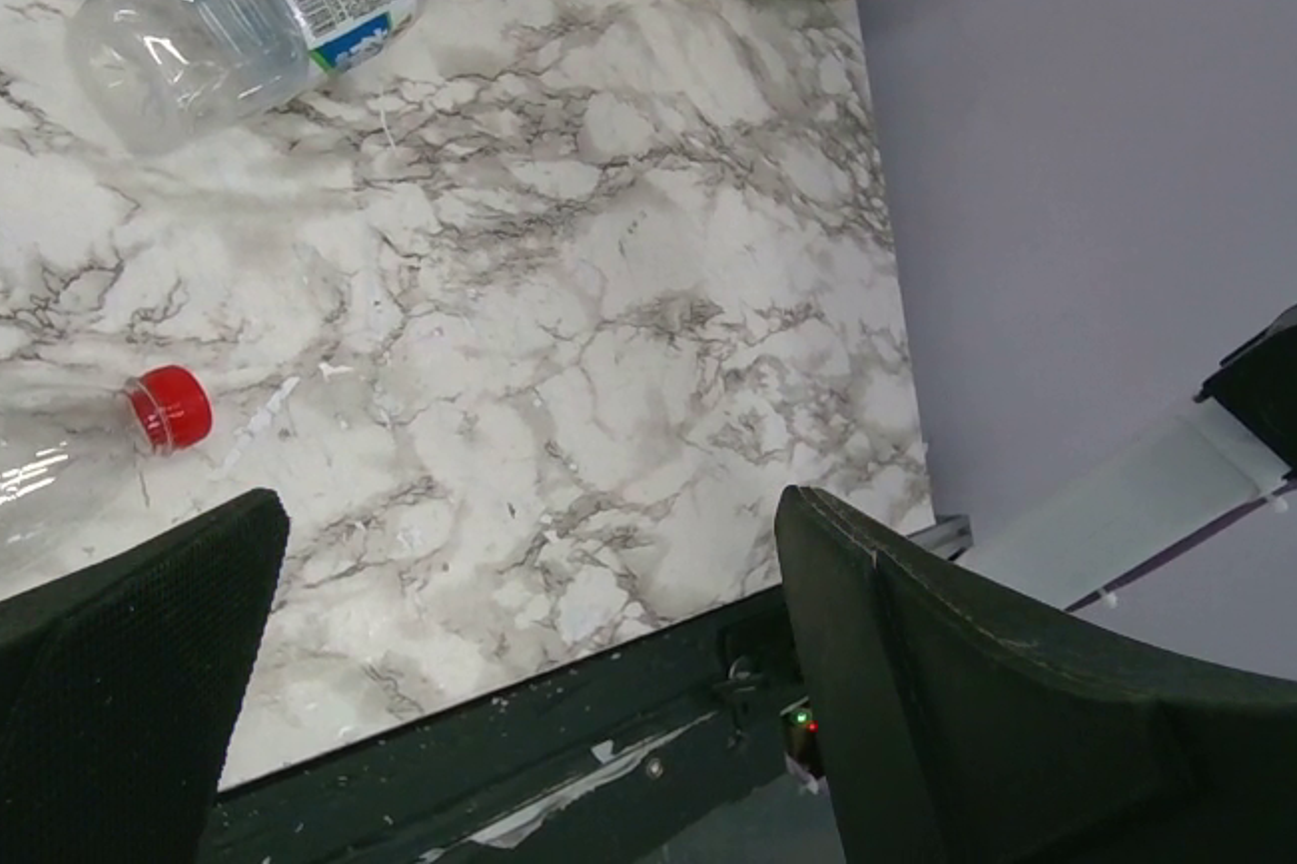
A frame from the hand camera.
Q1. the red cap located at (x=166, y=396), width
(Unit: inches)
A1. 1.0 inches

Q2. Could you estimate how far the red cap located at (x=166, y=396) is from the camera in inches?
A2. 12.7 inches

